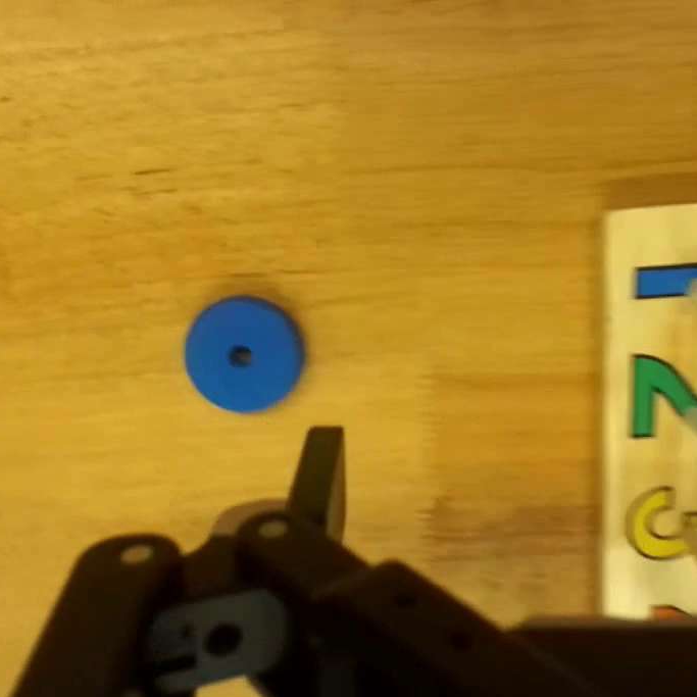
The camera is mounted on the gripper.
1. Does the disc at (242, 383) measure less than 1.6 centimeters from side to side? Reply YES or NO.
NO.
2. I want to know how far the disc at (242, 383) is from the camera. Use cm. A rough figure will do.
The depth is 25 centimeters.
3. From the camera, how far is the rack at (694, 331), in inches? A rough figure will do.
Its depth is about 10 inches.
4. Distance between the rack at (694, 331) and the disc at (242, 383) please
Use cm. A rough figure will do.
I get 15 centimeters.
